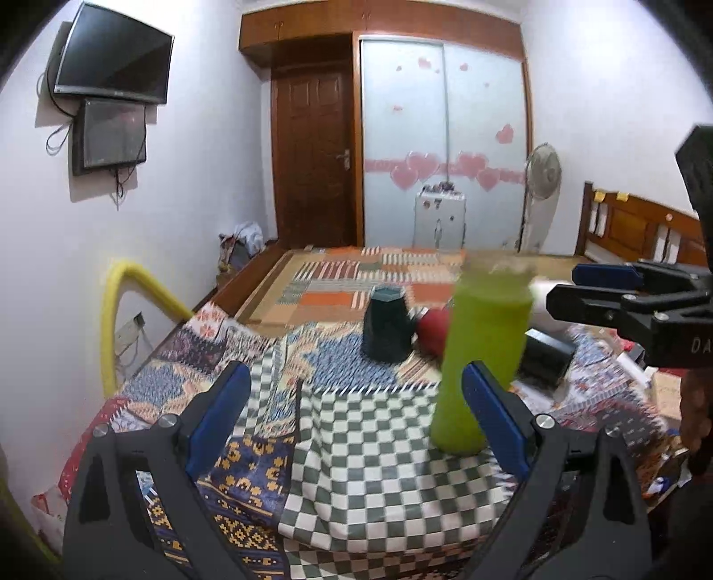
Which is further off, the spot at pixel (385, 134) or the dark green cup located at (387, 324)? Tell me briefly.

That's the spot at pixel (385, 134).

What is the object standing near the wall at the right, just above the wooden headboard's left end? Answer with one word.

Fan

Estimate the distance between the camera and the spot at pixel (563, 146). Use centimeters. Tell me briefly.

About 140.3 centimetres.

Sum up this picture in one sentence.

A gripper with blue pads is held over patterned cloths in a bedroom, with a bright green container and a few other objects in front of it.

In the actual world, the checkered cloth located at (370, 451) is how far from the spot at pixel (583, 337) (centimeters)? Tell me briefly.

They're about 40.6 centimetres apart.

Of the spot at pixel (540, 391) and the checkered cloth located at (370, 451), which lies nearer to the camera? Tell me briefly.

The checkered cloth located at (370, 451) is closer.

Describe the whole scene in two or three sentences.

The view is of a white-walled room with a brown wooden door and pale sliding panels decorated with pink hearts at the back. Patterned cloths cover the surface in front, where a bright green container stands among a dark green object, a red object and other items. Black gripper fingers with blue pads reach in from the bottom, and a dark screen hangs on the wall at the upper left.

